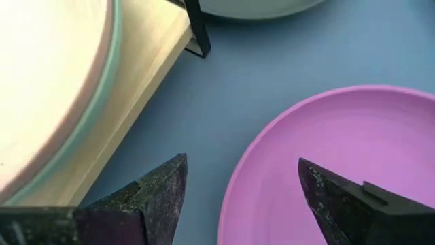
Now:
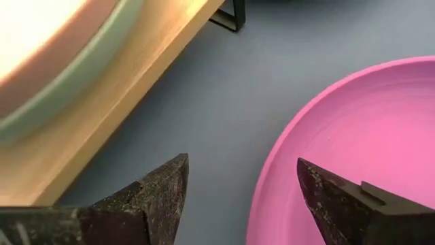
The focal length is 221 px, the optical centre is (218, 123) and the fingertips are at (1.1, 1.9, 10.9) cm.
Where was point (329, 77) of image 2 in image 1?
[290, 98]
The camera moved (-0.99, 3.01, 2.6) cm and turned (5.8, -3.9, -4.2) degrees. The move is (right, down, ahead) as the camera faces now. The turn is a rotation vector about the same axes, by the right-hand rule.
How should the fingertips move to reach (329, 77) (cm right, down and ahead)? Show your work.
Match in image 1: (290, 98)
Lens distortion: small
Without the rotation = (290, 98) rotated by (-5.8, 3.9, 4.2) degrees = (307, 126)
Disparity in y = 126 - 77 = 49 px
Pixels from centre = 126 - 123 = 3 px
Depth = (focal length * move down - pixels from centre * move ahead) / disparity = (221 * 3.01 - 3 * 2.6) / 49 = (665.21 - 7.8) / 49 = 657.41 / 49 = 13.4 cm
Right of the camera = (x - centre x) * depth / focal length = (329 - 218) * 13.4 / 221 = 6.7 cm
Down from the camera = (y - centre y) * depth / focal length = (77 - 123) * 13.4 / 221 = -2.8 cm
Offset = (right, down, depth) - fingertips = (6.7, -2.8, 13.4) - (1.1, 1.9, 10.9) = (5.6, -4.7, 2.5) cm
Would the fingertips close on that exact spot? no
